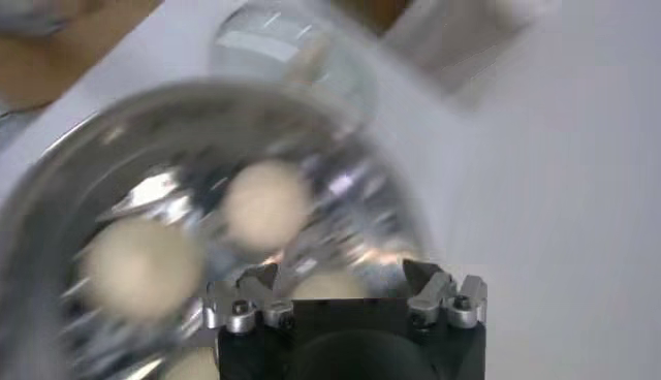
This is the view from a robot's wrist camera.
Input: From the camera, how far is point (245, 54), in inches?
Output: 21 inches
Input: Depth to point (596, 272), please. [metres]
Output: 0.55 metres
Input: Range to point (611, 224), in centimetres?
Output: 58 centimetres
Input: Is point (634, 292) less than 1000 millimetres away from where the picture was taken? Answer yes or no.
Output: yes
